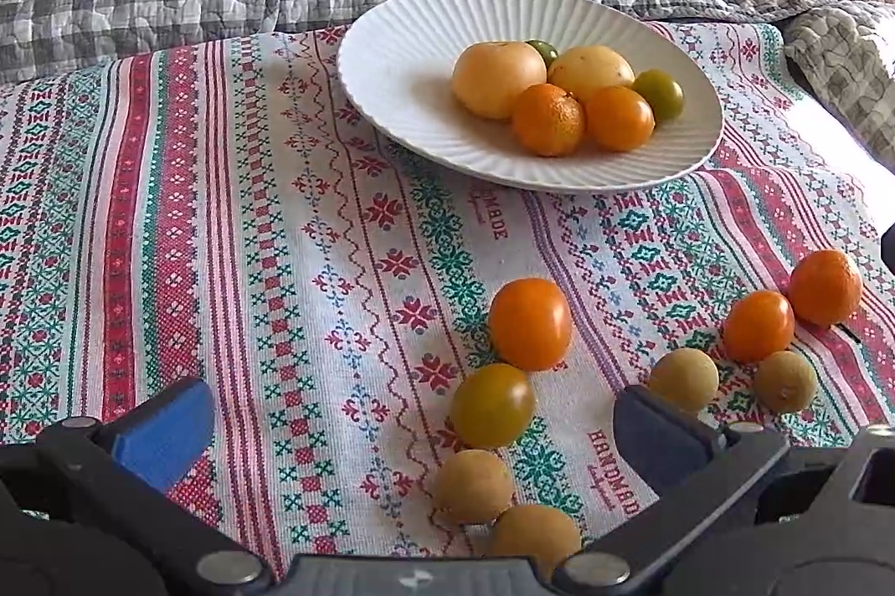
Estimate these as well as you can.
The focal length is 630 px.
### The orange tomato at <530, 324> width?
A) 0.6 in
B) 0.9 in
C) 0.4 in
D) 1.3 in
D

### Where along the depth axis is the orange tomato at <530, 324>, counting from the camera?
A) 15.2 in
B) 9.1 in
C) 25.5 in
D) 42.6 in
B

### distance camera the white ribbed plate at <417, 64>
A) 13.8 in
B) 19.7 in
A

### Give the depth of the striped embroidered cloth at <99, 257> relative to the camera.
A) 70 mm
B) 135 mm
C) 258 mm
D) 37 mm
C

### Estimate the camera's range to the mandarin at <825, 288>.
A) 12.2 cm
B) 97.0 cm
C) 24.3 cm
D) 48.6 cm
C

